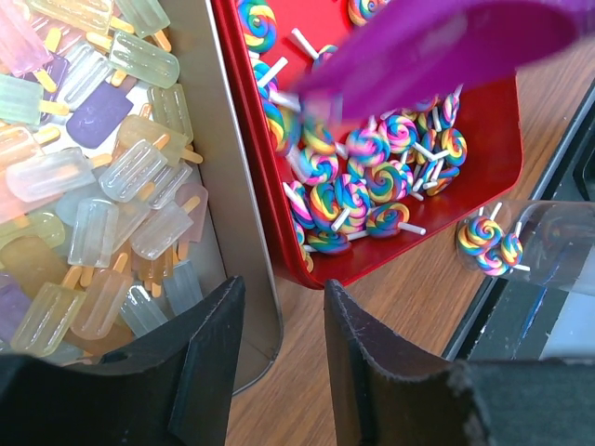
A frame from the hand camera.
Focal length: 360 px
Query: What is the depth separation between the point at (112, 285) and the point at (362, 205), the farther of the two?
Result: About 2.3 inches.
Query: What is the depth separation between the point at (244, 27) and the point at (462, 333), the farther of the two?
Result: About 5.8 inches.
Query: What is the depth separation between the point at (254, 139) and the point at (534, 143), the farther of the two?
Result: About 8.9 inches.
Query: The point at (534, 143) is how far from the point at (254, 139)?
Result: About 13.4 inches.
